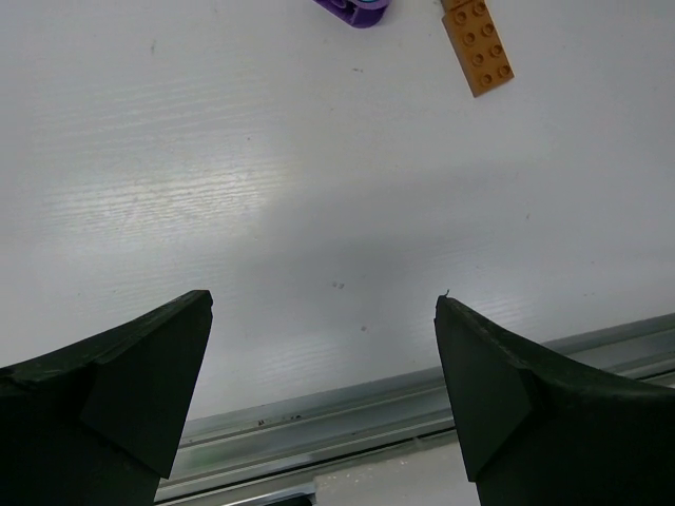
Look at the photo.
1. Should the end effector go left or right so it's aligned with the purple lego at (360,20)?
right
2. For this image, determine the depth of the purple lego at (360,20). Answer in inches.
11.4
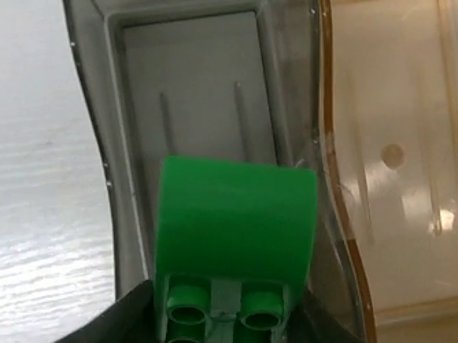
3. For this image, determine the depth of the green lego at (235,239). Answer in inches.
4.6
